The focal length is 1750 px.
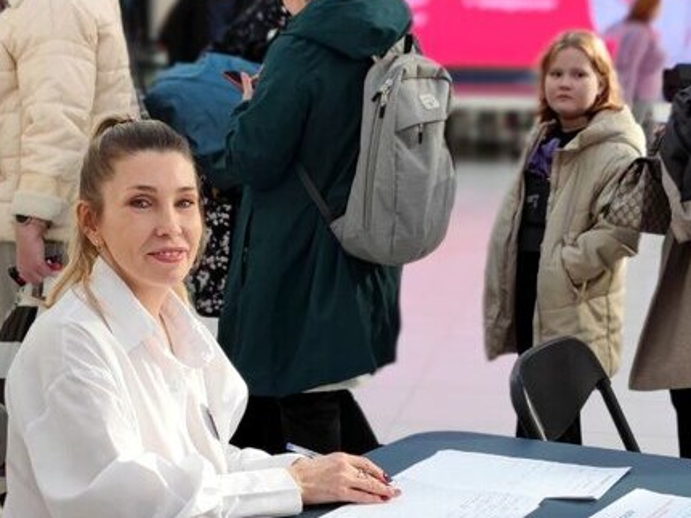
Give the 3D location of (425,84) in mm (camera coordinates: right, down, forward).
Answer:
(177, -386, 3882)

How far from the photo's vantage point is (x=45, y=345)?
2342mm

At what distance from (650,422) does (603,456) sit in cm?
337

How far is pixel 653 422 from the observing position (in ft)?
19.7

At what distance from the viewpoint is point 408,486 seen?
2507 millimetres

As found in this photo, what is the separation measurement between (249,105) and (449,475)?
1540 mm

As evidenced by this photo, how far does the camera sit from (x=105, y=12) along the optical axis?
169 inches

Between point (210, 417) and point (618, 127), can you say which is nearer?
point (210, 417)

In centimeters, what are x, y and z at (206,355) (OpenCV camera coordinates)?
(-20, 14, 254)

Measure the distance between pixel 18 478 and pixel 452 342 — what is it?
5.07m

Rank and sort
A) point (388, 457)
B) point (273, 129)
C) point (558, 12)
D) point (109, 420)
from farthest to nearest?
point (558, 12), point (273, 129), point (388, 457), point (109, 420)

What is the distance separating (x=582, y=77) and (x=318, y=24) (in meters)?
0.80

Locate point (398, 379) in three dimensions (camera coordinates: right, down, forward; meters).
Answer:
(0.20, 0.46, 6.66)

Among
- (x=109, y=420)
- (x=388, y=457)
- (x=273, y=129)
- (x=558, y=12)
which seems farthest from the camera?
(x=558, y=12)

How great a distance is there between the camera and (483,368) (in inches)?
271

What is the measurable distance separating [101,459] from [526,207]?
2.28 metres

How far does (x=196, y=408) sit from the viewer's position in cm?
253

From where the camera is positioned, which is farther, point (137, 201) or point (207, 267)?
point (207, 267)

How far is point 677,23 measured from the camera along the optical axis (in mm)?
9609

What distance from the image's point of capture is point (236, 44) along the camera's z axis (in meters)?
4.50

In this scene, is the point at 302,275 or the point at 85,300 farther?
the point at 302,275

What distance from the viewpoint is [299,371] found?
395 centimetres

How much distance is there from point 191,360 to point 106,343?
20 cm
